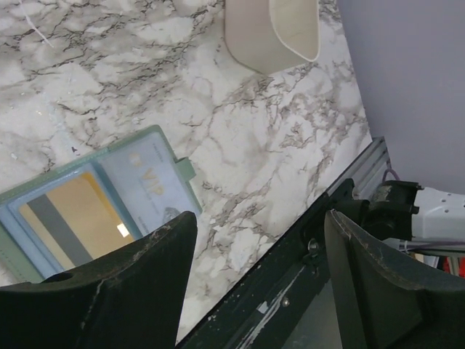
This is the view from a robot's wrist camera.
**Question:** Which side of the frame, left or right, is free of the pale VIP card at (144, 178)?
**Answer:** right

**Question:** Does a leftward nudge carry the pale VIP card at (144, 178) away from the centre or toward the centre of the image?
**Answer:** away from the centre

